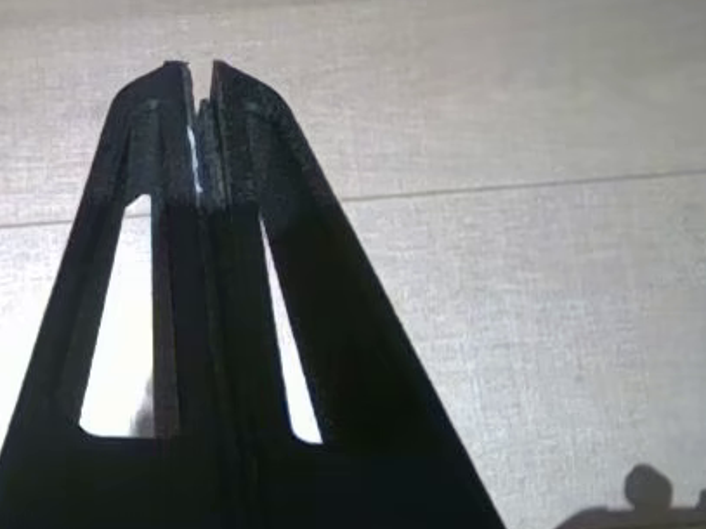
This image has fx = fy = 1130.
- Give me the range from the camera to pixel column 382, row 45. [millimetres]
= 714
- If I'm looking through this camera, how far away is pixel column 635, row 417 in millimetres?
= 703
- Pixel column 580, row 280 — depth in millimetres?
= 711
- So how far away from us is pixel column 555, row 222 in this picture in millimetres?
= 714
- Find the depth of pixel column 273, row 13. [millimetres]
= 704
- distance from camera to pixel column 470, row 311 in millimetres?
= 695
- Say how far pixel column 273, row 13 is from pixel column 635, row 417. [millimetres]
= 316
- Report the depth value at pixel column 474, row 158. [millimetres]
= 712
